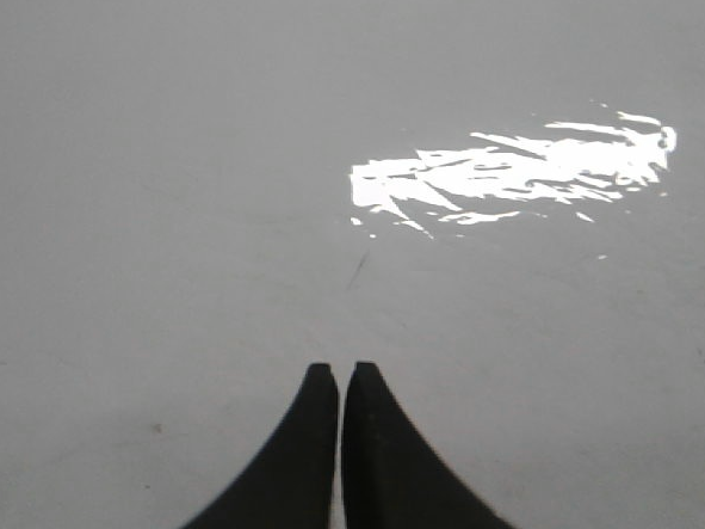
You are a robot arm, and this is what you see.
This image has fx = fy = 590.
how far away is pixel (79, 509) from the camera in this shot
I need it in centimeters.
It's 18.8 centimeters away.

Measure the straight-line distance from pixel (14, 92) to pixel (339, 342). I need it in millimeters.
It comes to 179 millimeters.

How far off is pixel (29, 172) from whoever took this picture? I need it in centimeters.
Roughly 23.7 centimeters from the viewpoint.

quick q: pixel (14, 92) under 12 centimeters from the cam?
no

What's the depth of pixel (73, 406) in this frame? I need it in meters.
It's about 0.201 meters away.

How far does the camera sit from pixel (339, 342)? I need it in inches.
Approximately 8.2 inches.

